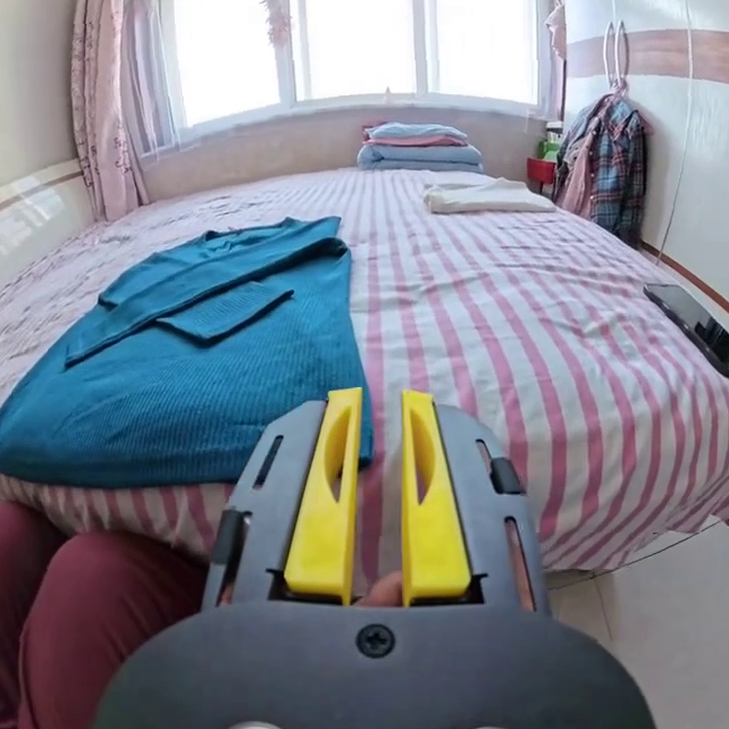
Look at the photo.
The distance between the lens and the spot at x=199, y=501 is 31.9 cm.
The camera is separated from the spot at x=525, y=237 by 72.9 cm.
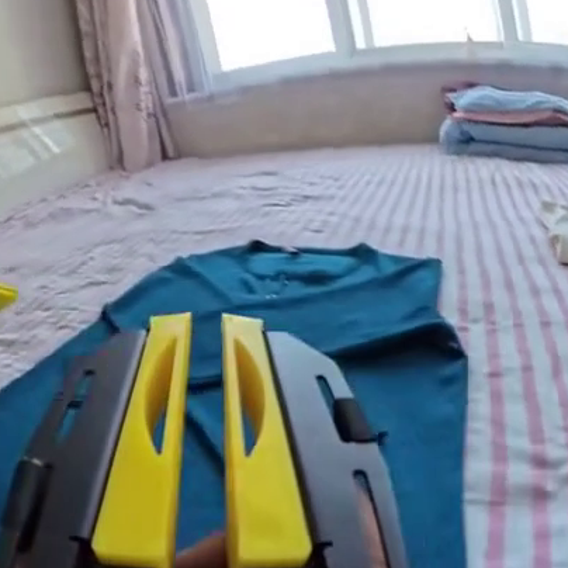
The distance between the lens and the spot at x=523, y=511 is 34.4 cm.
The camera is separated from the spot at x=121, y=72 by 270.5 cm.
